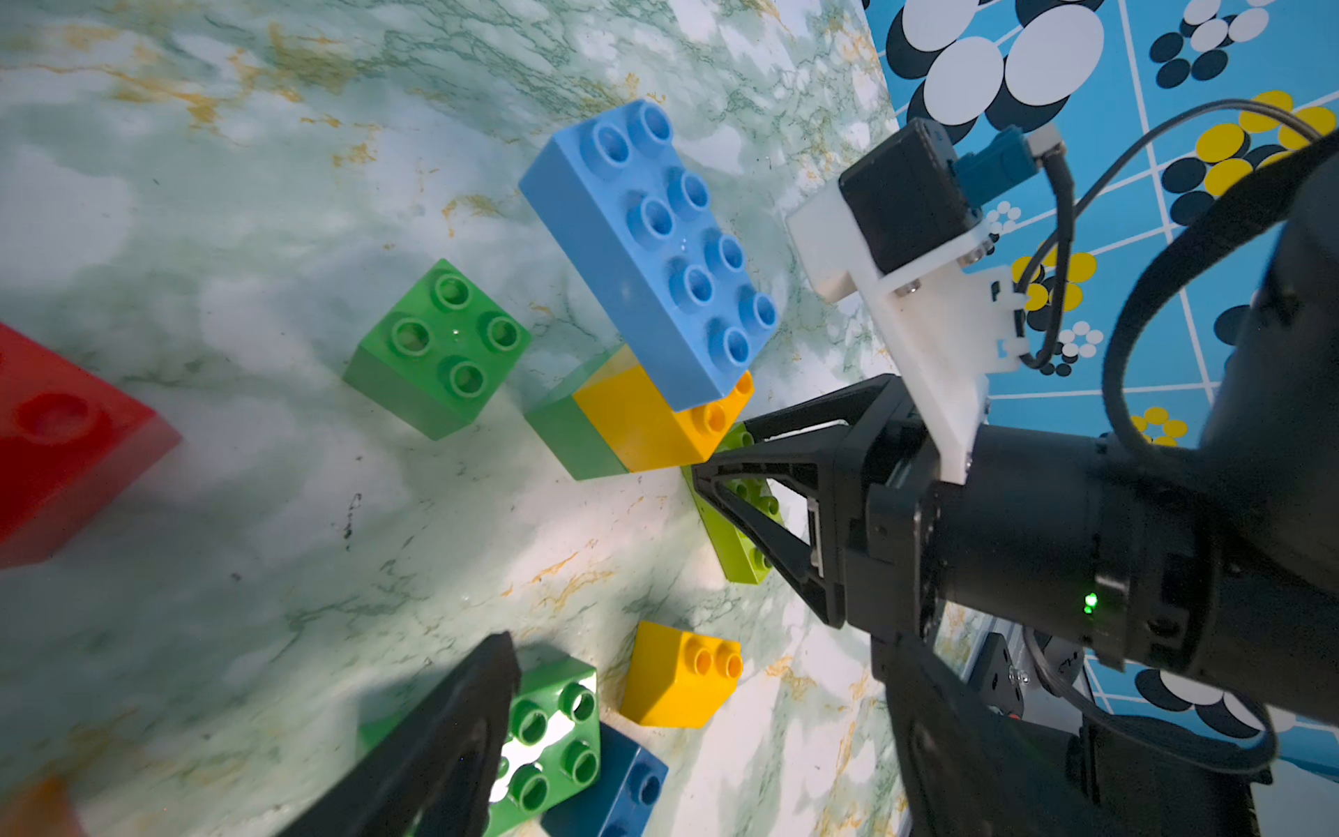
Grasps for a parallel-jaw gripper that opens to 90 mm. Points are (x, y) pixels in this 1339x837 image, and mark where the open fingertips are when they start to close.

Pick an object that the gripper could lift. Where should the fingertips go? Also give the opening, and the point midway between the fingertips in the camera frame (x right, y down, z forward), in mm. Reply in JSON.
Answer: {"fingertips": [[637, 585], [721, 725]], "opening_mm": 72, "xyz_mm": [-4, 102, 192]}

